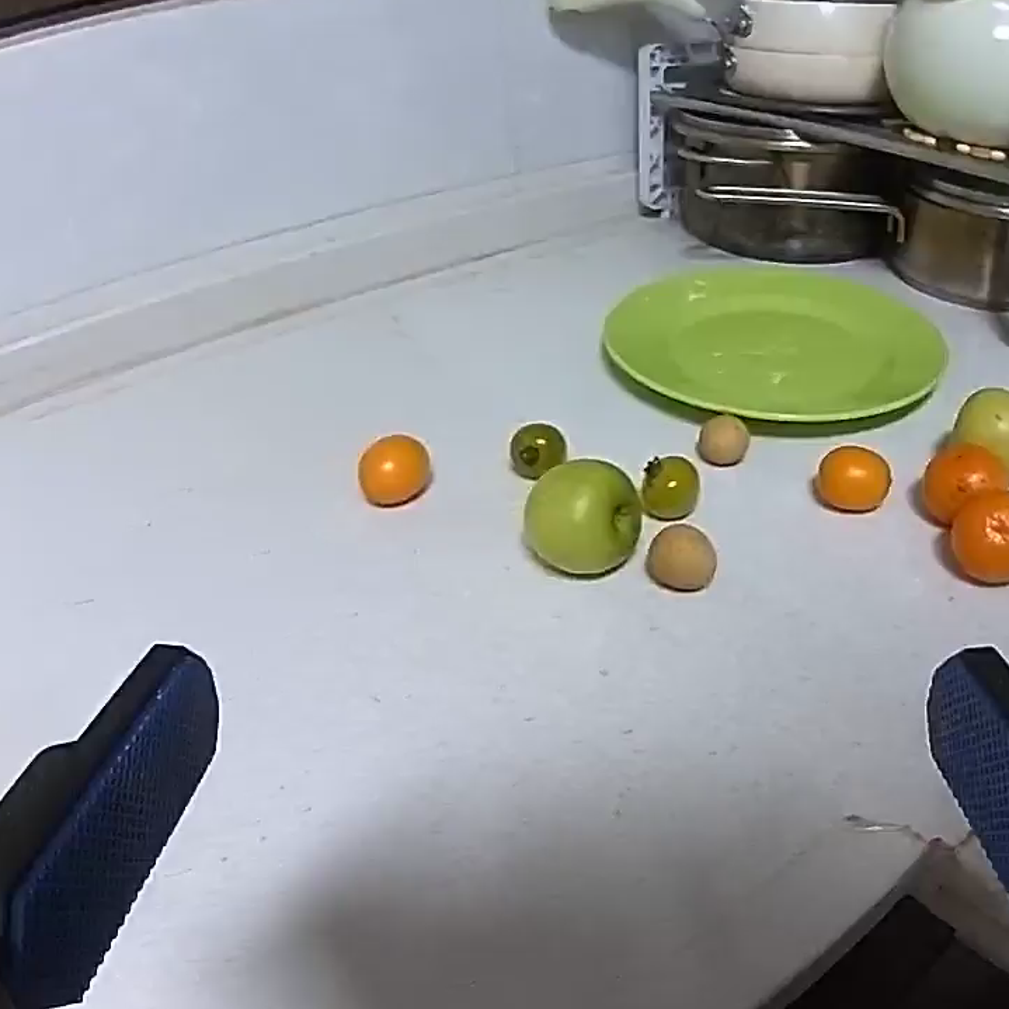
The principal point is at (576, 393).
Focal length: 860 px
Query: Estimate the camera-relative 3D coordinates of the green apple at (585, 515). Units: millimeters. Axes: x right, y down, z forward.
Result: (5, 45, 351)
